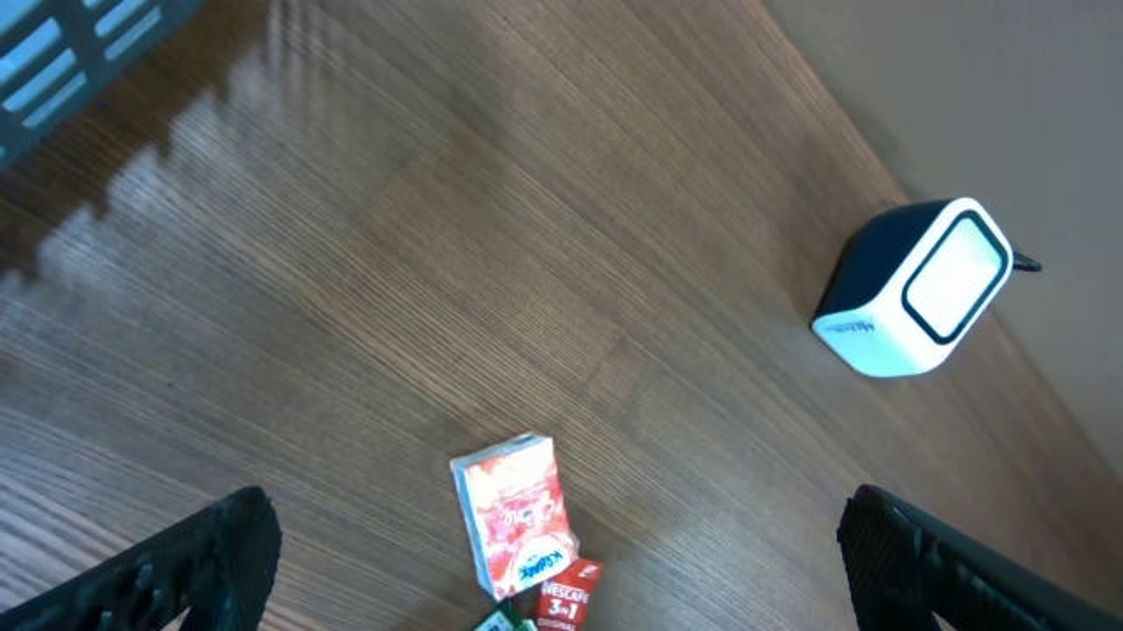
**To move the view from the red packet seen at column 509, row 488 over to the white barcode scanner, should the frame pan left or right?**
Right.

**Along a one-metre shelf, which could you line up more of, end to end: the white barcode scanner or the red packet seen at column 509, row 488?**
The red packet.

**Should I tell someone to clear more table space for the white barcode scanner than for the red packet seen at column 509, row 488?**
Yes.

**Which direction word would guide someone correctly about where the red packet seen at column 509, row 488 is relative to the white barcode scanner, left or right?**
Left.

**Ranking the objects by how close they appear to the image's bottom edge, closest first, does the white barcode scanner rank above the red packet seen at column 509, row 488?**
No.

